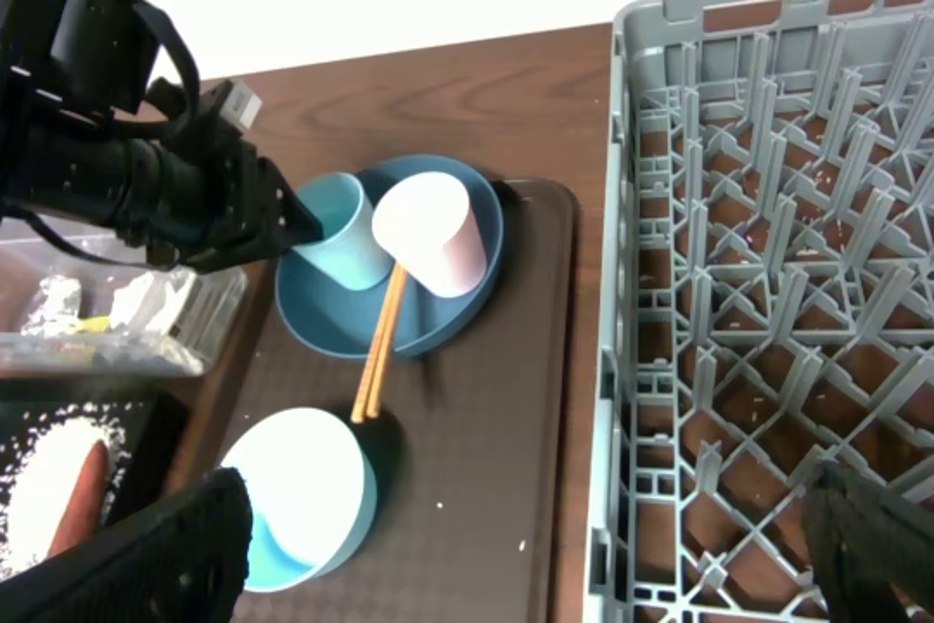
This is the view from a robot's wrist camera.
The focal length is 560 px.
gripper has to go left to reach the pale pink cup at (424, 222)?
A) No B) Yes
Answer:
B) Yes
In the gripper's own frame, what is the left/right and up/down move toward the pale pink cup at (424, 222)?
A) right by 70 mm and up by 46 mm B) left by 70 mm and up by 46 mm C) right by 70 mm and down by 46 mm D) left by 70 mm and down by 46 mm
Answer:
D) left by 70 mm and down by 46 mm
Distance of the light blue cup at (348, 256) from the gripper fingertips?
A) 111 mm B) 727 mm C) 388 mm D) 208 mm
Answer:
C) 388 mm
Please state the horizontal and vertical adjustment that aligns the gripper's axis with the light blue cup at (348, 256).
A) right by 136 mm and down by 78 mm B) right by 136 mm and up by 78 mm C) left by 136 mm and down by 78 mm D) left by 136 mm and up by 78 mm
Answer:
C) left by 136 mm and down by 78 mm
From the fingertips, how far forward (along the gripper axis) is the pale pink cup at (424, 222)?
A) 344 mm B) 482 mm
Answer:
A) 344 mm
